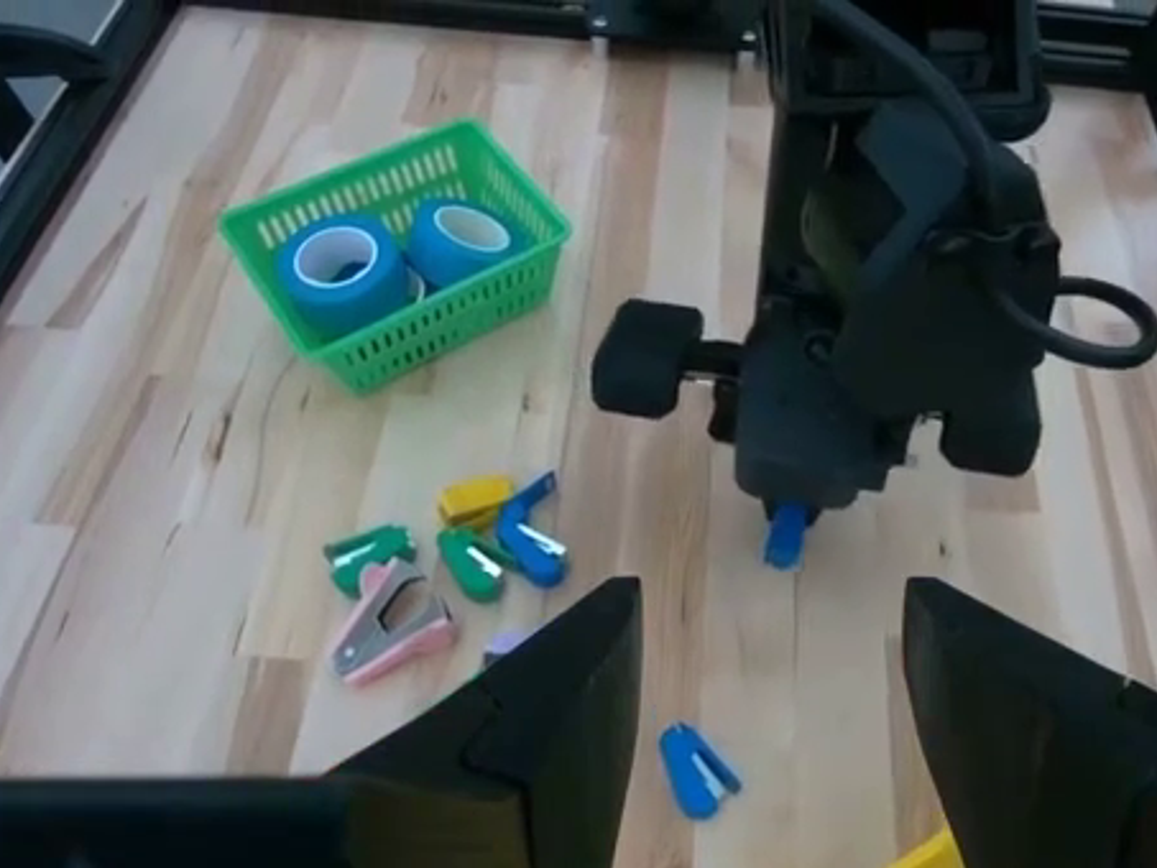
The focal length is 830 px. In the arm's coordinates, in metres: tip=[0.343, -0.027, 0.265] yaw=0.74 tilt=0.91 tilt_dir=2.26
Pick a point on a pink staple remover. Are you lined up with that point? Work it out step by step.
Pink staple remover: at (392, 621)
Where the gripper would land if lowered vertically: (691, 866)
Gap right in the picture ≈ -0.141 m
Gap up in the picture ≈ 0.101 m
Picture right, in the arm's axes = (cos(yaw), sin(yaw)) = (cos(0.74), sin(0.74)) = (0.738, 0.674)
Picture up, in the arm's axes = (-sin(yaw), cos(yaw)) = (-0.674, 0.738)
Move = gap right × picture right + gap up × picture up = -0.141 × (0.738, 0.674) + 0.101 × (-0.674, 0.738) = (-0.172, -0.020) m
Target = tip + move = (0.343, -0.027) + (-0.172, -0.020) = (0.171, -0.047) m
Length of the move = √((-0.172)² + (-0.020)²) = 0.173 m
Lined up (within 0.02 m)? 0.173 ≥ 0.02, so no
